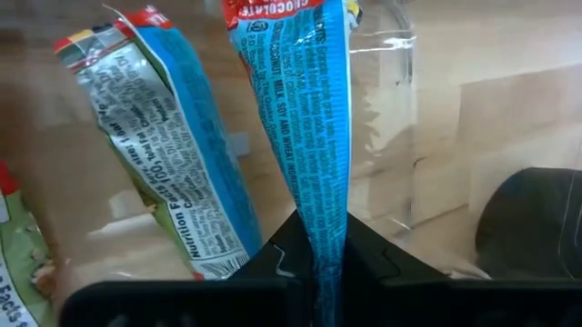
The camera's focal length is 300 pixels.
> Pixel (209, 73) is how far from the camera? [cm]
10.9 cm
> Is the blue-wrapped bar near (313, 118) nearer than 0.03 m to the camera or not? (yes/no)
no
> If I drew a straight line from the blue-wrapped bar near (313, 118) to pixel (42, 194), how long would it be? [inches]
3.8 in
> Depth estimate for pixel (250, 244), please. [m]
0.102 m
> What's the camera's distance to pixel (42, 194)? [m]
0.099 m
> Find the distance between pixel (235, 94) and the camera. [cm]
11.4 cm
